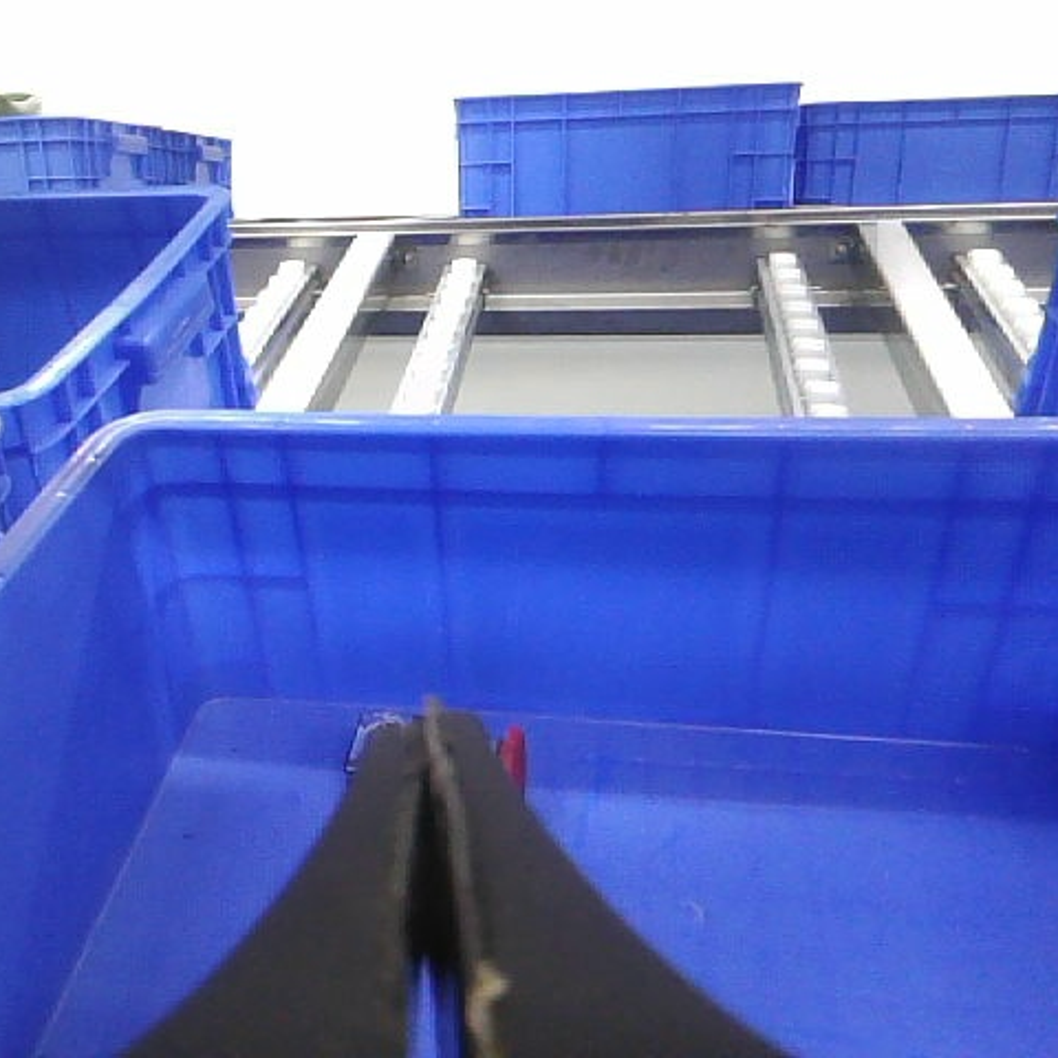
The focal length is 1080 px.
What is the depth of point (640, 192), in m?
1.411
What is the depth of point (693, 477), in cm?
43.6
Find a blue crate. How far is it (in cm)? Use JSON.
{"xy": [664, 148], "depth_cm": 138.4}
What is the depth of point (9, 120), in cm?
151.5
